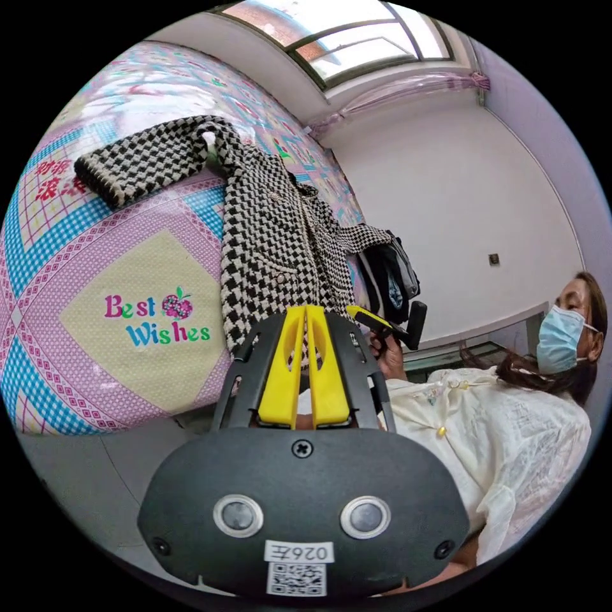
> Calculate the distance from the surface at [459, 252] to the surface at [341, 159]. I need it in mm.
1413
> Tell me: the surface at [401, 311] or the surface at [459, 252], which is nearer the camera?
surface at [401, 311]
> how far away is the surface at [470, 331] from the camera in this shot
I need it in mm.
944
